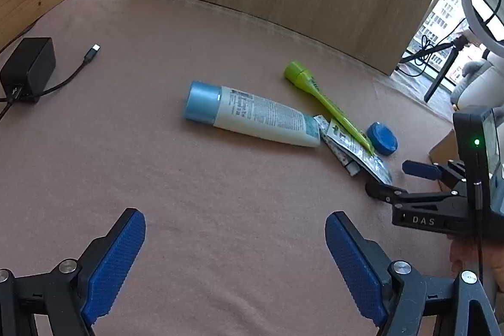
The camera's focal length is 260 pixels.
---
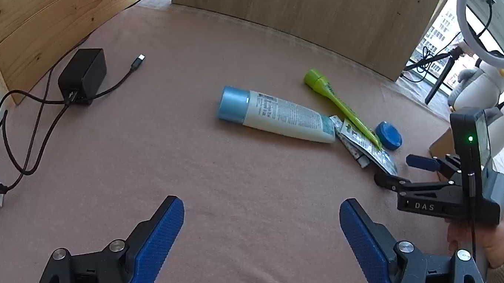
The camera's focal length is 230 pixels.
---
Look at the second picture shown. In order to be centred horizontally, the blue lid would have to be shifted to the left.
